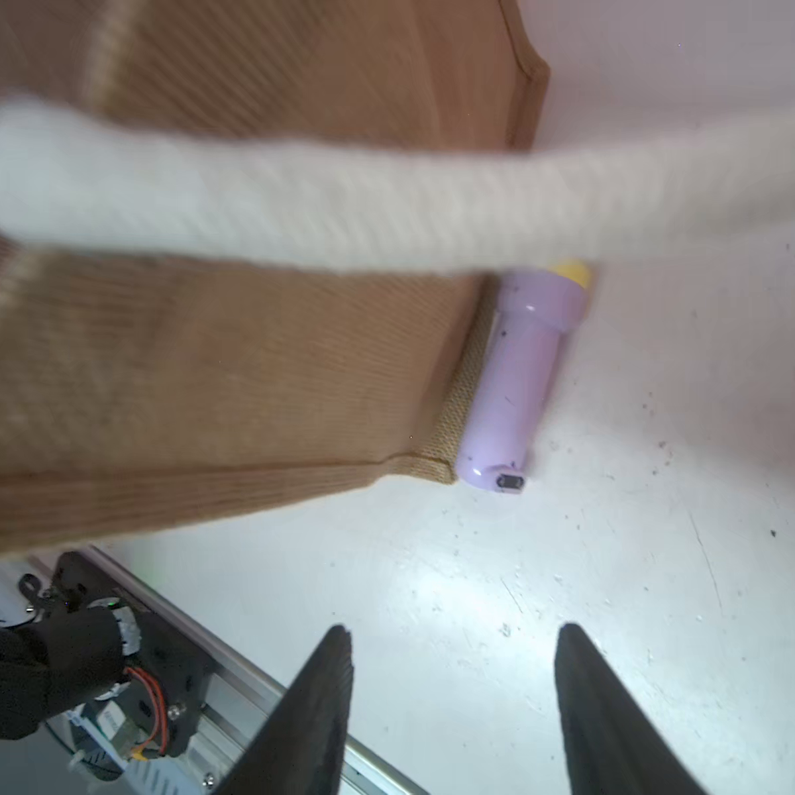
[request] Tell the distance of the fingers tips to the lilac flashlight.
[A] 8.9 cm [B] 16.7 cm
[reply] [B] 16.7 cm
